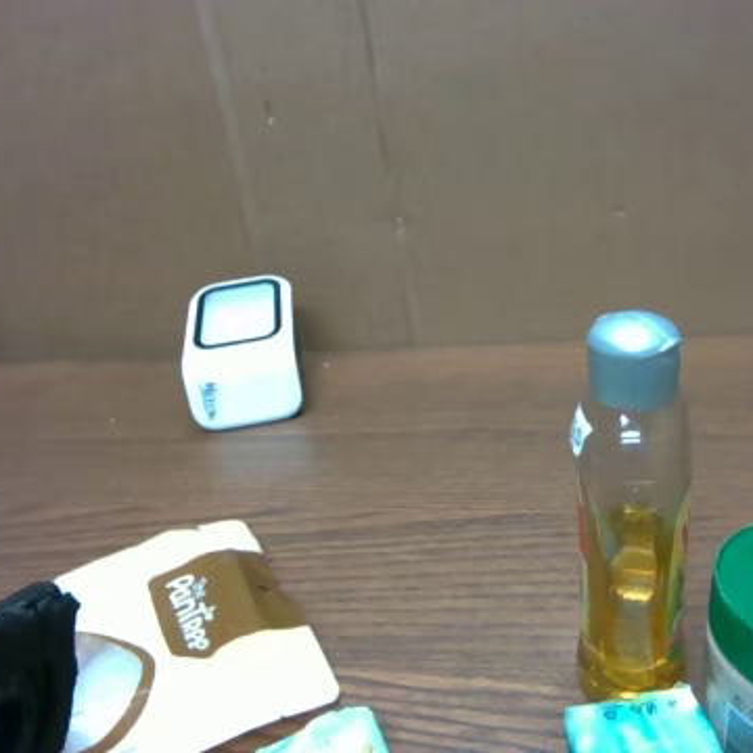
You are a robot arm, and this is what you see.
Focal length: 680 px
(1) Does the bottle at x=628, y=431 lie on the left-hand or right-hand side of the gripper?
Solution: Right.
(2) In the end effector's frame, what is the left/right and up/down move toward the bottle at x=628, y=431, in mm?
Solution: 66 millimetres right, 43 millimetres down.
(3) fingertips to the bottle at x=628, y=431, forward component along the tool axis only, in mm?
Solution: 131 millimetres.
